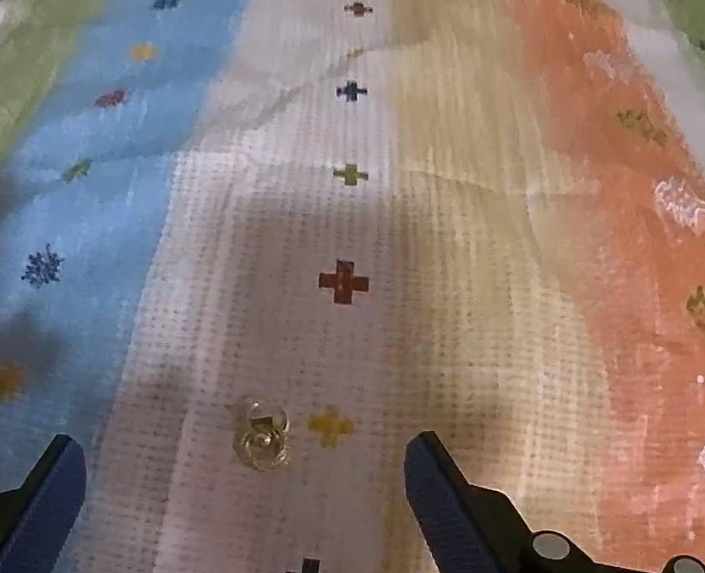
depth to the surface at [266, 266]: 22 cm
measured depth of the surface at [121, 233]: 22 cm
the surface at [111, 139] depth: 25 cm
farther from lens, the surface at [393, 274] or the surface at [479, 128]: The surface at [479, 128]
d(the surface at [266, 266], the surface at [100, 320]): 8 cm
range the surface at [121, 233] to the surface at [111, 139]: 7 cm
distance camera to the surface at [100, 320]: 20 cm
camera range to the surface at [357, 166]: 24 cm
